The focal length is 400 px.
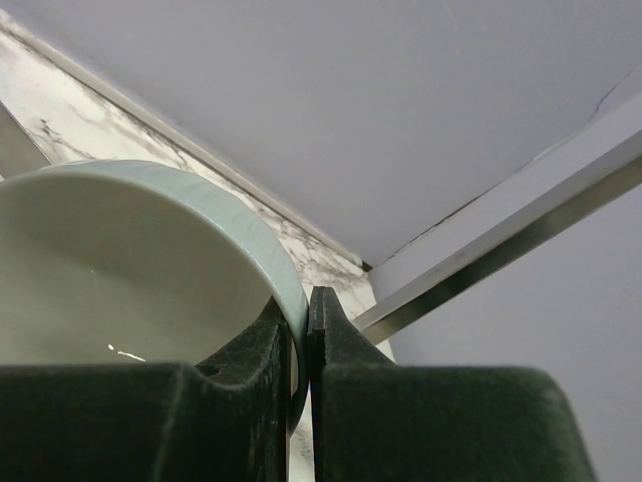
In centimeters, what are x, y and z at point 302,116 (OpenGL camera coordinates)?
(-2.5, 15.0, -47.2)

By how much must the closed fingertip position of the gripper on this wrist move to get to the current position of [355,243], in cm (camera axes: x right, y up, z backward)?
(6.0, 1.7, -49.7)

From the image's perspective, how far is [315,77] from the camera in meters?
0.441

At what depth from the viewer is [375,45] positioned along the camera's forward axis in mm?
428

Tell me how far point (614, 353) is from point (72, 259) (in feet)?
1.638

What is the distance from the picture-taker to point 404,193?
58.9cm

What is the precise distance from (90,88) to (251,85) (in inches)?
6.20

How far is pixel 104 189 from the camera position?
0.400 feet

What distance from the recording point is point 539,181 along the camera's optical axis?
564mm

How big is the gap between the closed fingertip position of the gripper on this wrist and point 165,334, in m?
0.059

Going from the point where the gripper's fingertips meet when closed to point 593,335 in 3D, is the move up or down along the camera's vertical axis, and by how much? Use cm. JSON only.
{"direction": "down", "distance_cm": 8.6}

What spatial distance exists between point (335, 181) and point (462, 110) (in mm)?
188

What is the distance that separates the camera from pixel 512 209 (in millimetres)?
570

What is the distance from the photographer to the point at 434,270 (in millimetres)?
160

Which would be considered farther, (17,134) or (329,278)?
(329,278)

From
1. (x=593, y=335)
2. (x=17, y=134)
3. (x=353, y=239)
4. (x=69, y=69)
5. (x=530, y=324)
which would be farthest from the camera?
(x=353, y=239)

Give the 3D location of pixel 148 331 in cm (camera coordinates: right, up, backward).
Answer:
(-6.9, -3.5, -15.5)

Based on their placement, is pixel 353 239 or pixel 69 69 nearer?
pixel 69 69

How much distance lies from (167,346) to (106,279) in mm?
35

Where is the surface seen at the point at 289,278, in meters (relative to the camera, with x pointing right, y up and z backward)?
(-0.010, -0.011, -0.117)

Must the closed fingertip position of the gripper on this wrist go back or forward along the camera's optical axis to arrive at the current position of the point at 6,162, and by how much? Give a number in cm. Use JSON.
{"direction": "forward", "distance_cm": 4.0}

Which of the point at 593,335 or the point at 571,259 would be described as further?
the point at 571,259

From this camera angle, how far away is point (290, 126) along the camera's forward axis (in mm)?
477

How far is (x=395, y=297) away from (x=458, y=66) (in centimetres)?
39.6

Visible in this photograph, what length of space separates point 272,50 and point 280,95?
0.050m

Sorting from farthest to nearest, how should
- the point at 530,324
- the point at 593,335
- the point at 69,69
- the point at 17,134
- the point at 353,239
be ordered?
the point at 353,239
the point at 530,324
the point at 593,335
the point at 69,69
the point at 17,134

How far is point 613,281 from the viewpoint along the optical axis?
17.63 inches
